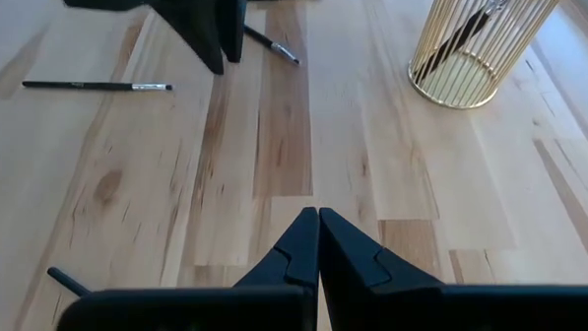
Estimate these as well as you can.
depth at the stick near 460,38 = 23 centimeters.
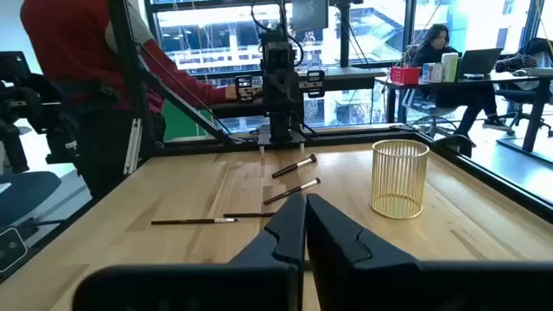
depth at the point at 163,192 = 56 centimeters.
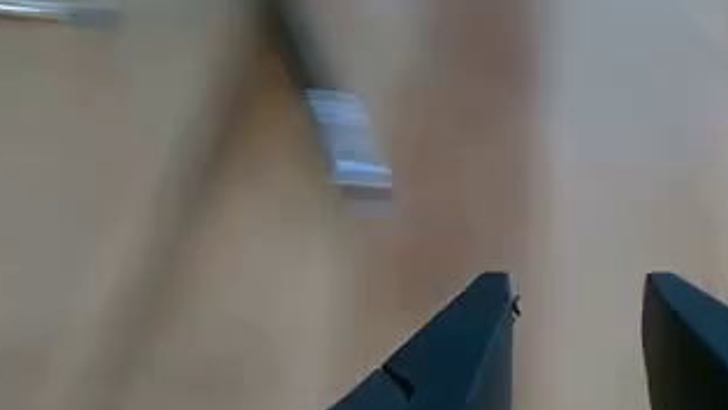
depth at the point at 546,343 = 16 centimeters.
